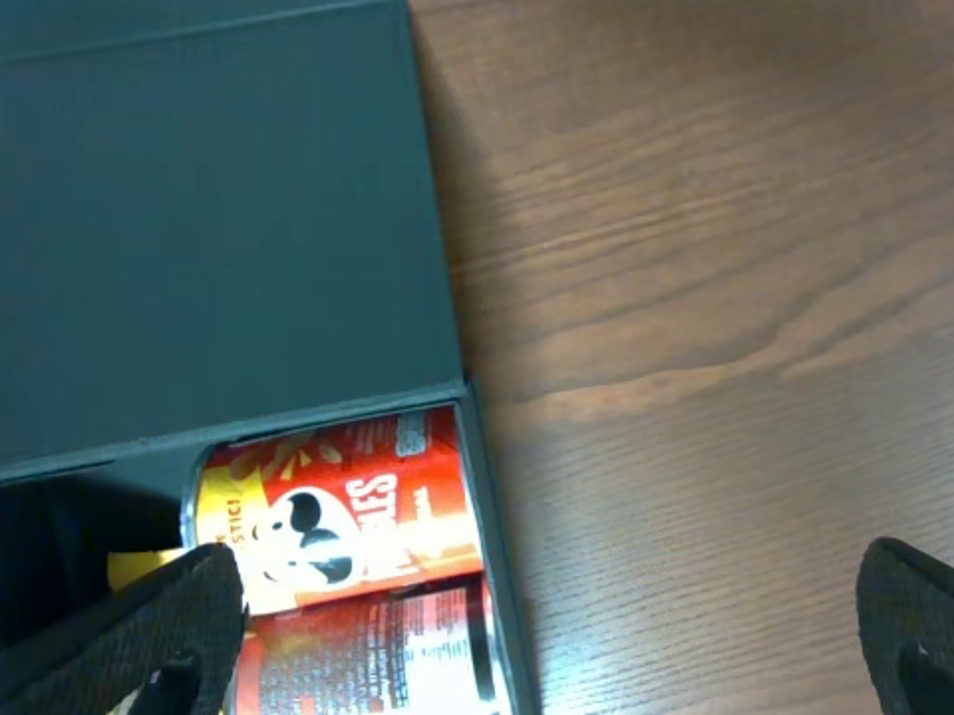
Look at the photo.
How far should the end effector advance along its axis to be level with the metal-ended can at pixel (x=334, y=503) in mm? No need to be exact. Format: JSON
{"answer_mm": 110}
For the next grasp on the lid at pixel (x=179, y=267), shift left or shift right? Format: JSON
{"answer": "left"}
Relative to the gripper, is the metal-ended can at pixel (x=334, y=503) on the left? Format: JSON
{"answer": true}
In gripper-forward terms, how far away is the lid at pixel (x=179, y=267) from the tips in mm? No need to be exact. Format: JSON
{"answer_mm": 149}
